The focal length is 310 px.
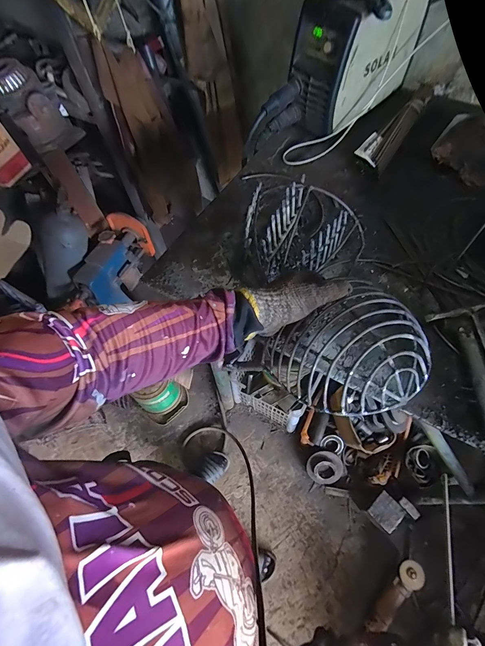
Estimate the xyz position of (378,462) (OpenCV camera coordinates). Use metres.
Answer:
(0.517, 0.532, 1.117)

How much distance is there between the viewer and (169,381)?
124.1 cm

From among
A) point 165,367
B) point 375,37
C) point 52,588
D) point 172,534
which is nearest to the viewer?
point 52,588

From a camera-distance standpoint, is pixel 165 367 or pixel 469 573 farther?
pixel 469 573

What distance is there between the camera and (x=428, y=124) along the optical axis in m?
0.751

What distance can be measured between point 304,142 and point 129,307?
68.1 cm

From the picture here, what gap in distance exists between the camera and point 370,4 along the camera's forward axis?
0.605 metres

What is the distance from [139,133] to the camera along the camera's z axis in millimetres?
994

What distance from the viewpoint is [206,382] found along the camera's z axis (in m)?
1.418

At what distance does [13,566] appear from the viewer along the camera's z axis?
132mm

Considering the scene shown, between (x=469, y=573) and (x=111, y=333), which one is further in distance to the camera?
(x=469, y=573)

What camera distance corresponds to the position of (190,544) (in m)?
0.267

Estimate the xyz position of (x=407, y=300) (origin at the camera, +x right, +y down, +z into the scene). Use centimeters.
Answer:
(30.3, -3.8, 55.6)

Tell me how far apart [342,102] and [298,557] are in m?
1.377

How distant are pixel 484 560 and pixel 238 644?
4.015 feet

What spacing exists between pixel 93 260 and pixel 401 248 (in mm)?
1136

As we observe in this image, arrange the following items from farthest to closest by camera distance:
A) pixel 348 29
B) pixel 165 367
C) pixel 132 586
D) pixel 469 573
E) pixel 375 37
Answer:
pixel 469 573
pixel 375 37
pixel 348 29
pixel 165 367
pixel 132 586

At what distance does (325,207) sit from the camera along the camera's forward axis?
26.21 inches

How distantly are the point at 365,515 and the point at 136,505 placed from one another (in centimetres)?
113.0

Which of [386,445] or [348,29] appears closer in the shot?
[348,29]

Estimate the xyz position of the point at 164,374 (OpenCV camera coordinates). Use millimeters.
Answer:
(-91, 63, 368)

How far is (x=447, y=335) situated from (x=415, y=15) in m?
0.744

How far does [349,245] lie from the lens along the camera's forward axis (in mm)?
622
